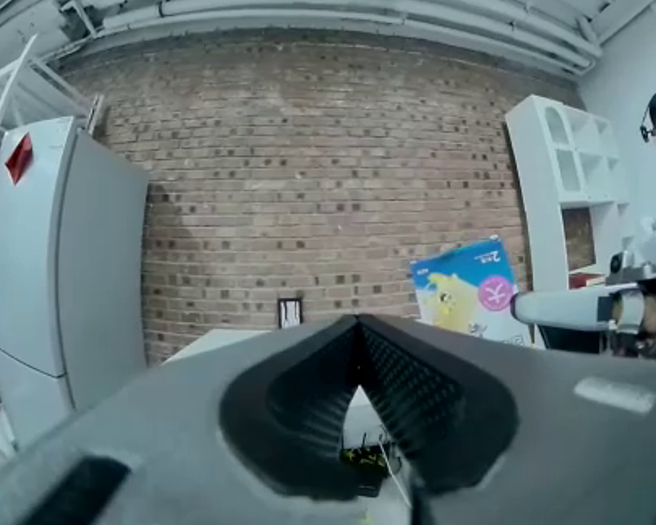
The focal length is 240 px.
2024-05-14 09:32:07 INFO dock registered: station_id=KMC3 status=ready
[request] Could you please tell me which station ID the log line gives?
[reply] The station ID is KMC3.
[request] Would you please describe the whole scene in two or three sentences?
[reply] The view looks over a pair of black gripper fingers towards a brick wall with white pipes running above it. A white refrigerator stands on the left, and a white shelving unit is on the right. Near the wall there is also a colourful blue and yellow package with a pink circle on it.
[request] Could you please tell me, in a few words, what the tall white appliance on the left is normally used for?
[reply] Keeping food cold
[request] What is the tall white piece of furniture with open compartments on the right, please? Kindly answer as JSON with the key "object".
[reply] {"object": "shelving unit"}
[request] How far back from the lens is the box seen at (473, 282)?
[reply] around 7.9 inches
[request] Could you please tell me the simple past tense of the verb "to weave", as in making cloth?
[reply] The simple past tense of "to weave" is "wove".
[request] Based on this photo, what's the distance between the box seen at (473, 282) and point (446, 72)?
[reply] around 66.4 inches
